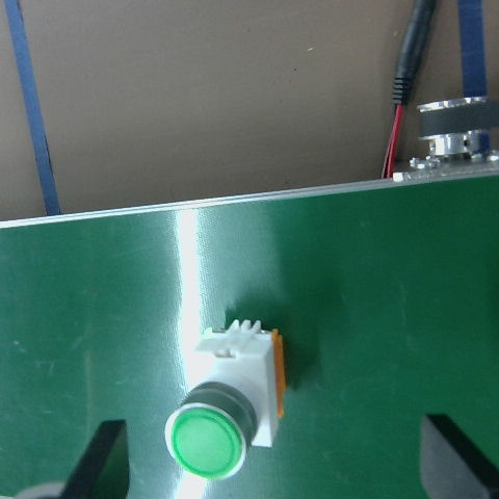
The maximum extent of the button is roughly 61 millimeters.
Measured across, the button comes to 37 millimeters.
